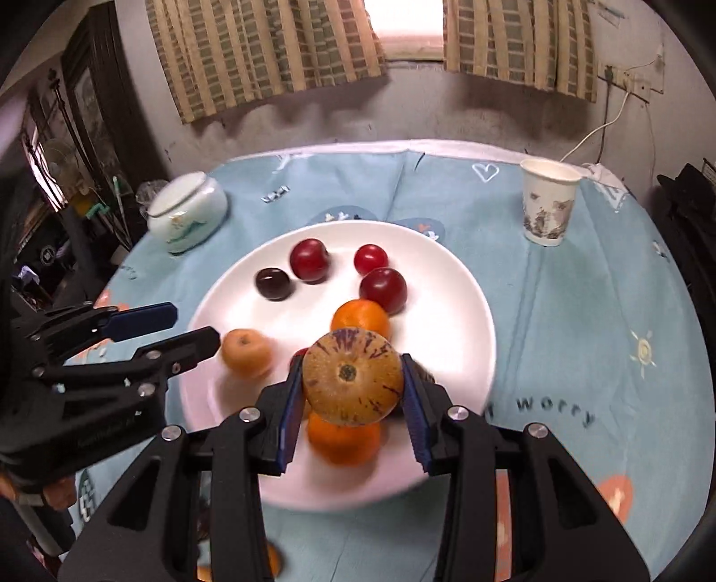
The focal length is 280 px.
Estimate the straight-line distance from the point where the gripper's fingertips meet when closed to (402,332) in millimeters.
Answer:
95

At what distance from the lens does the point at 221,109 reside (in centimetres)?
79.5

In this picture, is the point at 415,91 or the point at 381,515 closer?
the point at 381,515

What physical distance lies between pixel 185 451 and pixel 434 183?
379 mm

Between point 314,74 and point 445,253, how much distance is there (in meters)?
0.77

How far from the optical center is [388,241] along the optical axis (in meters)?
0.26

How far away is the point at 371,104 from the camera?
77.6 cm

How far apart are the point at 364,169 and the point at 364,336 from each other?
359mm

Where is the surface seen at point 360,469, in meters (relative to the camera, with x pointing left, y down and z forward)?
(-0.004, 0.113, 0.150)

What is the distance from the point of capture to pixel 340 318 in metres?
0.19

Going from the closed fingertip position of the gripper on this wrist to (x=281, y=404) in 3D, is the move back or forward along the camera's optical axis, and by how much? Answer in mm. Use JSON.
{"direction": "back", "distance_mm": 48}

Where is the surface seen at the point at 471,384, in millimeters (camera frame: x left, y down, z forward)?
(-77, 60, 162)

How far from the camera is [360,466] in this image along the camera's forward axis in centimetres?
15.2

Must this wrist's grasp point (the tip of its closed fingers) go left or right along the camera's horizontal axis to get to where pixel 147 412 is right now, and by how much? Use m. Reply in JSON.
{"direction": "left", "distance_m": 0.075}

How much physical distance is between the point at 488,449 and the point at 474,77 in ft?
3.11

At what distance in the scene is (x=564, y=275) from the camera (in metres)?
0.22

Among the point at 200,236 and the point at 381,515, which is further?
the point at 200,236

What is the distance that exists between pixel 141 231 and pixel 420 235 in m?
1.65

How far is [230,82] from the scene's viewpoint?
0.73 meters

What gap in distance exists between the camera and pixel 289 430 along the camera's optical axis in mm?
76

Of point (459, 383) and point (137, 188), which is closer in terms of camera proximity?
point (459, 383)

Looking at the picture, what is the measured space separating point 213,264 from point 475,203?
0.34 metres

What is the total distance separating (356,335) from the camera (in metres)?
0.10

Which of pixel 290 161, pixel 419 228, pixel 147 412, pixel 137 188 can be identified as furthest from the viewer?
pixel 137 188

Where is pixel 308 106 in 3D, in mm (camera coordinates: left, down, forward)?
(167, -676, 828)

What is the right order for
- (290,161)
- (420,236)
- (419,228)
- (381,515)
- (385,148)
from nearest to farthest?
(381,515)
(420,236)
(419,228)
(385,148)
(290,161)

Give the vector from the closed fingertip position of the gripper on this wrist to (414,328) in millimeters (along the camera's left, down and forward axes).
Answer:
(-47, -7, 87)
